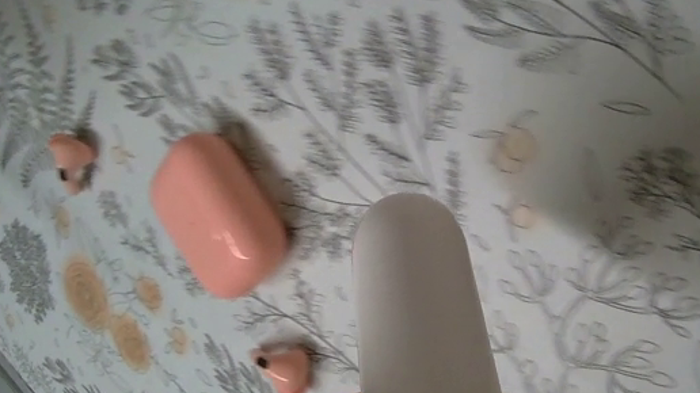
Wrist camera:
Operator: Could you tell me how long the pink case at pixel (224,225) is in the real world? Use mm.
Robot: 58 mm
Operator: What distance separates the pink case at pixel (224,225) from the camera? Use mm.
Robot: 183 mm
